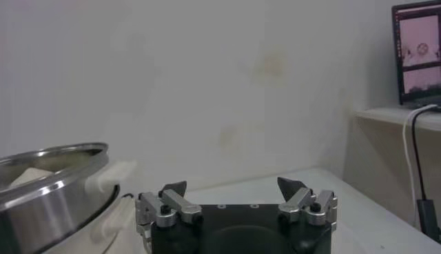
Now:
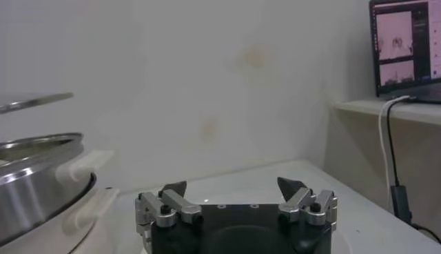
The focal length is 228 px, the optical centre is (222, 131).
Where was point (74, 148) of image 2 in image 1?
[101, 159]
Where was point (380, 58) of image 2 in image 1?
[404, 65]
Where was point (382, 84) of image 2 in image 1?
[406, 92]
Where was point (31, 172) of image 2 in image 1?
[63, 184]
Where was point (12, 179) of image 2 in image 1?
[46, 192]
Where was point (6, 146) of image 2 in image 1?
[38, 154]
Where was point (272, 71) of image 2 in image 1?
[290, 79]
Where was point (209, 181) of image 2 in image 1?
[226, 189]
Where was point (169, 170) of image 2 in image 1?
[187, 177]
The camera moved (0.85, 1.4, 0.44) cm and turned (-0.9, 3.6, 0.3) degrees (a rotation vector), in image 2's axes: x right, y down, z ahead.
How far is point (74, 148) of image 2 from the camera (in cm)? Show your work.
Match in image 1: (101, 159)
Lens distortion: small
Without the rotation = (101, 159) rotated by (0.9, -3.6, -0.3) degrees = (82, 157)
Shift in y = 157 - 148 = 9 px, too small to triangulate
Depth: about 30.9 cm
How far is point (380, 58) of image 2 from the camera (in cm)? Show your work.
Match in image 1: (404, 65)
Lens distortion: small
Without the rotation = (404, 65) rotated by (0.9, -3.6, -0.3) degrees = (382, 63)
Shift in y = 63 - 58 = 5 px, too small to triangulate
Depth: about 63.4 cm
